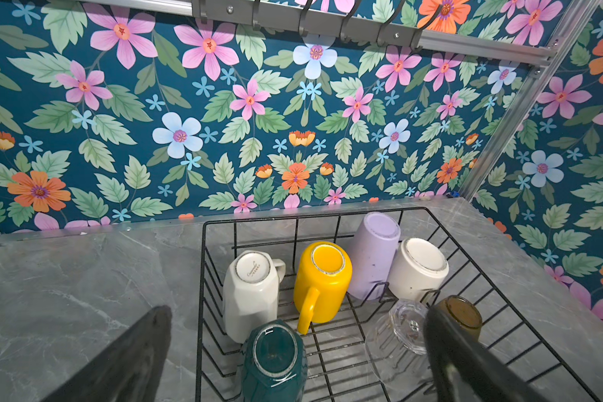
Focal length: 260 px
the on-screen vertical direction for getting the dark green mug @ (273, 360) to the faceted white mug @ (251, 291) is up
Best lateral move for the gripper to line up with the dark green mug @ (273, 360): left.
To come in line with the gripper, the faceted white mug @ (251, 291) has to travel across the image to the right.
